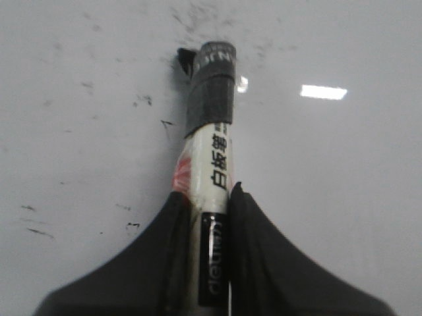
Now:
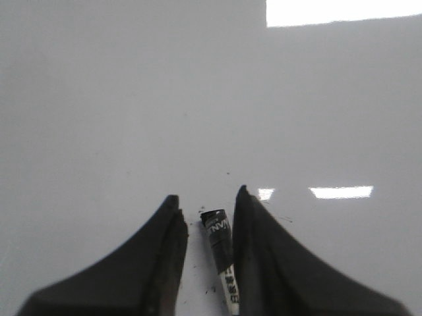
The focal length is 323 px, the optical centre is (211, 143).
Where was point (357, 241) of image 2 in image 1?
[411, 38]
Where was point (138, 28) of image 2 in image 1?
out of view
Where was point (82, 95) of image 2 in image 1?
out of view
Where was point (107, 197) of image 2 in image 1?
out of view
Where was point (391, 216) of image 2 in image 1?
out of view
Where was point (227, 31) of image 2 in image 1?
out of view
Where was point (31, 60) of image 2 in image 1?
out of view
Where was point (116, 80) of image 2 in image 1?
out of view
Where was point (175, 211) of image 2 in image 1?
on the gripper
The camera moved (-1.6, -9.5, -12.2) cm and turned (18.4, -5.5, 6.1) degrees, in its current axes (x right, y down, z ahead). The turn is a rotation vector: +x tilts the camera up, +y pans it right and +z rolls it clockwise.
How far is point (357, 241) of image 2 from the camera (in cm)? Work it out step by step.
In image 1: (411, 38)
Lens distortion: small
Without the rotation = (411, 38) rotated by (-18.4, 5.5, -6.1) degrees = (435, 120)
Parallax in y = 120 - 241 = -121 px
Pixels from centre = 120 - 143 = -23 px
Depth = (focal length * move down - pixels from centre * move ahead) / parallax = (323 * (-9.5) - (-23) * (-12.2)) / (-121) = (-3068.5 - 280.6) / (-121) = -3349.1 / (-121) = 27.7 cm
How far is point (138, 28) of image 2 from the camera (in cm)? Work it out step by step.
In image 1: out of view, so can't triangulate
Estimated depth: about 33.0 cm
